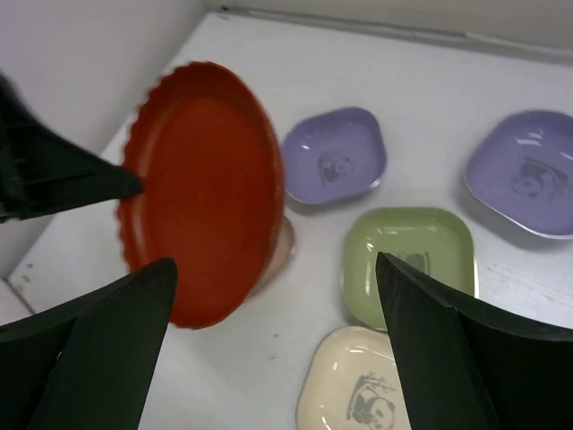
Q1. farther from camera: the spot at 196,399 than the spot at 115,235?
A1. no

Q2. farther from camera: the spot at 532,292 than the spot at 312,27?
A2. no

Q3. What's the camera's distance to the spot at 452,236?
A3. 40.5 centimeters

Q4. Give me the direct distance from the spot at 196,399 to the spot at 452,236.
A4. 37.5 centimeters

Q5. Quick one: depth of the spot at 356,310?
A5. 40.5 centimeters

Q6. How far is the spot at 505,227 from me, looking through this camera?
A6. 40.4 centimeters

